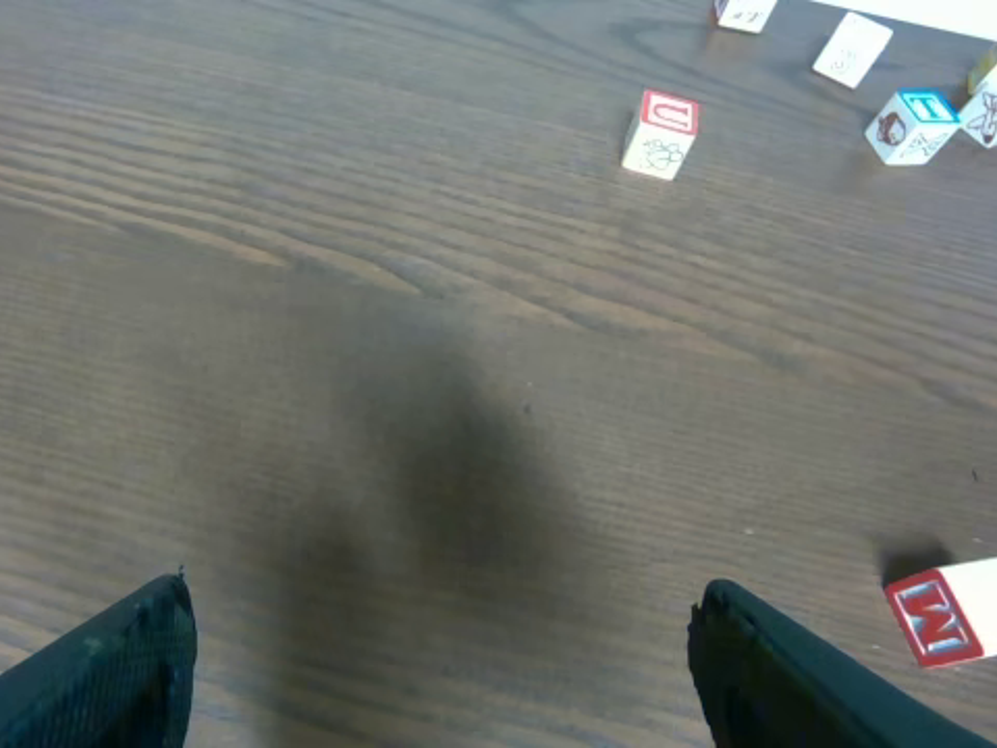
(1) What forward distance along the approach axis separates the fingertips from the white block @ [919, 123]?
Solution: 33 cm
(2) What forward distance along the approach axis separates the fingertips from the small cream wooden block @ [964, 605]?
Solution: 10 cm
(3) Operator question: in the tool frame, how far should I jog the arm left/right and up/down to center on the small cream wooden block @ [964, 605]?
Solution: 18 cm right and 10 cm down
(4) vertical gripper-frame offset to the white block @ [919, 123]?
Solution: 3 cm up
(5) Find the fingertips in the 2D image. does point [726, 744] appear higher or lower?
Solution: lower
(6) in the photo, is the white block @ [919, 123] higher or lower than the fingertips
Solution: higher
